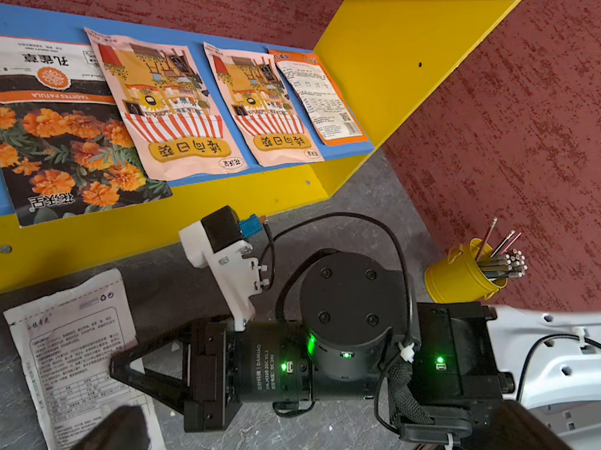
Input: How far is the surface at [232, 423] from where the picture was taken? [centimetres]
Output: 40
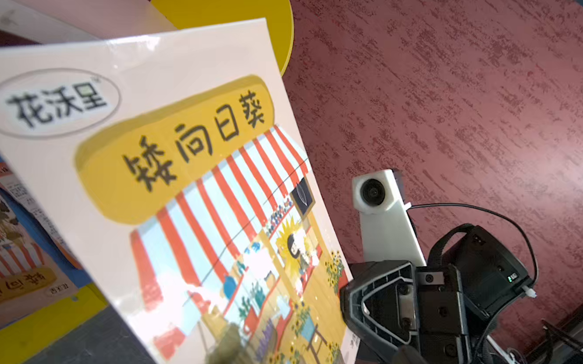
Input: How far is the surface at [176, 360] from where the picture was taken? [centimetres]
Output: 7
